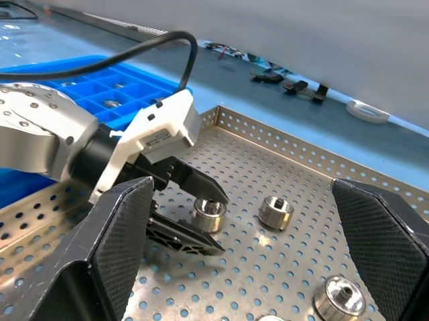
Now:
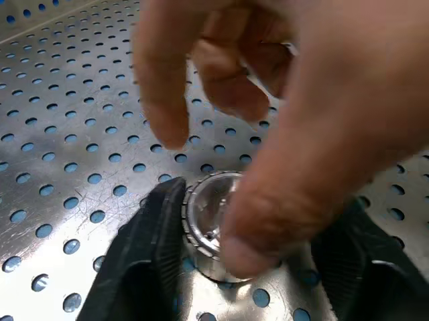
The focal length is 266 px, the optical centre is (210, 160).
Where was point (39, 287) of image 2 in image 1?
out of view
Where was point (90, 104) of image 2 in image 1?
hidden
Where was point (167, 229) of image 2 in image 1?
on the gripper
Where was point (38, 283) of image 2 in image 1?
out of view
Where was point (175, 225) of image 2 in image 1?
on the gripper
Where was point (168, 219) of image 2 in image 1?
on the gripper
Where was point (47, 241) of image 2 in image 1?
out of view
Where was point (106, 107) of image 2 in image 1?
hidden
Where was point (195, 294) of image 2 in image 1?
out of view
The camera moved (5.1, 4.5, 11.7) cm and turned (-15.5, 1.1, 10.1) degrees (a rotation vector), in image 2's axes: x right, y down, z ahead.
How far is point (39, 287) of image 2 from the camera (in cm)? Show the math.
Same point in image 1: out of view, so can't triangulate
Depth ≈ 9.6 cm
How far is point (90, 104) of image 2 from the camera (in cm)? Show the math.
Same point in image 1: hidden, so can't triangulate
Depth ≈ 16.7 cm
